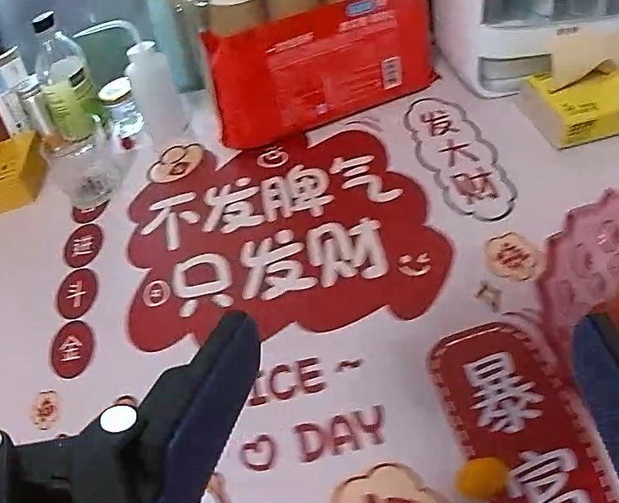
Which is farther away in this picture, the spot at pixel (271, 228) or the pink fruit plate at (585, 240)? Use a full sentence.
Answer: Between the pink fruit plate at (585, 240) and the spot at pixel (271, 228), the one that lies farther from the camera is the spot at pixel (271, 228).
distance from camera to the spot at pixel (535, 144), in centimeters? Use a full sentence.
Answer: Along the camera's viewing axis, the spot at pixel (535, 144) is 53.8cm out.
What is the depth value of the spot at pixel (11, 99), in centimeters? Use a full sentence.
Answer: The depth of the spot at pixel (11, 99) is 62.2cm.
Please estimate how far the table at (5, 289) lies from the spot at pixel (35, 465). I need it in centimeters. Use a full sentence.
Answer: Going straight from the table at (5, 289) to the spot at pixel (35, 465) covers 53.9cm.
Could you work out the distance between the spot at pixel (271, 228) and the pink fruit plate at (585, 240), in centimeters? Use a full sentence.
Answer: distance from the spot at pixel (271, 228) to the pink fruit plate at (585, 240) is roughly 30.4cm
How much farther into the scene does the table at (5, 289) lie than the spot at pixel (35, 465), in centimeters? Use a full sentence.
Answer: Measured from the camera, the table at (5, 289) sits behind the spot at pixel (35, 465) by 44.0cm.
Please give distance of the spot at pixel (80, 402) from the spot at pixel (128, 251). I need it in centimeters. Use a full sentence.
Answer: The straight-line distance between the spot at pixel (80, 402) and the spot at pixel (128, 251) is 17.6cm.
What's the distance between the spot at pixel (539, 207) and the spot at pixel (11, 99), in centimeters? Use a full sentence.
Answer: The spot at pixel (11, 99) lies at a distance from the spot at pixel (539, 207) of about 71.8cm.
